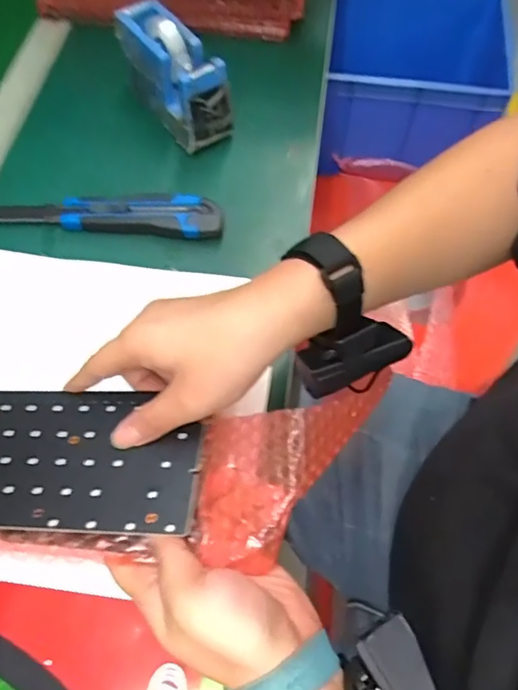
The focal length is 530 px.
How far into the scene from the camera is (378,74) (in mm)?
1137

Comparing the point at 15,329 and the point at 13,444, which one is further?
the point at 15,329

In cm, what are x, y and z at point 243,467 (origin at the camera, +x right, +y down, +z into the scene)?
(-0.9, 7.5, 32.2)

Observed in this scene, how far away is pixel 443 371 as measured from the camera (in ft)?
3.607

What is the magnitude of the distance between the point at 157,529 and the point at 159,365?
0.093 metres

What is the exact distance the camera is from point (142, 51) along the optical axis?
49.3 cm

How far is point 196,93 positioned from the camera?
1.554ft

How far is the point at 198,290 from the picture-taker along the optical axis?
0.455 meters

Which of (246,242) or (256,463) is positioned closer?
(256,463)

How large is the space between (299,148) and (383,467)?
1.090ft

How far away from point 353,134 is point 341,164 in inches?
3.41

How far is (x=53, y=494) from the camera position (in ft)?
1.055

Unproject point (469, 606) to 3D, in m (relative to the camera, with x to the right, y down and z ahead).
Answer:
(0.122, 0.151, 0.308)

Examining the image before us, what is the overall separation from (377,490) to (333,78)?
100.0 centimetres

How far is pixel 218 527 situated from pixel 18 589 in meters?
0.137

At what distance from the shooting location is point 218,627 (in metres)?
0.258

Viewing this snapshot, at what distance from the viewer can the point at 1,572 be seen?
0.337 m

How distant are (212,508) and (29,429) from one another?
0.135 m

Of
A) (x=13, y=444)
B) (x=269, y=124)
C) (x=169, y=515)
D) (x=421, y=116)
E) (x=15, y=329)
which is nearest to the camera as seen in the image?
(x=169, y=515)

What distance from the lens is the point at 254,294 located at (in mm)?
318

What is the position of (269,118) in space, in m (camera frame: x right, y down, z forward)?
(0.011, -0.243, 0.571)

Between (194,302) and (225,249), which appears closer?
(194,302)

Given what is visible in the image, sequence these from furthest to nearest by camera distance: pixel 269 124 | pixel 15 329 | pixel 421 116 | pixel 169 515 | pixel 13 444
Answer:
1. pixel 421 116
2. pixel 269 124
3. pixel 15 329
4. pixel 13 444
5. pixel 169 515
